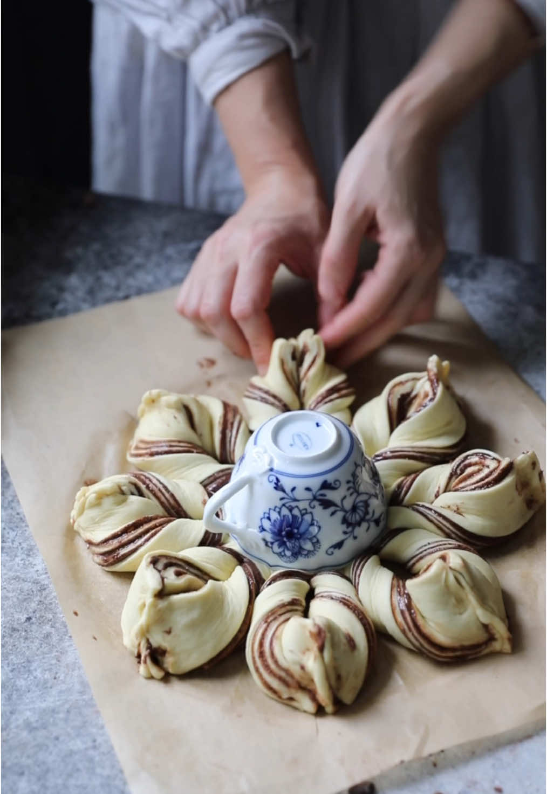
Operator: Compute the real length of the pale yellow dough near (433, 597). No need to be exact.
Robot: 9 centimeters
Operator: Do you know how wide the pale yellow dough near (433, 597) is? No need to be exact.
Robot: 6 centimeters
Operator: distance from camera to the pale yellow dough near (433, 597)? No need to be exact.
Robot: 73 centimeters
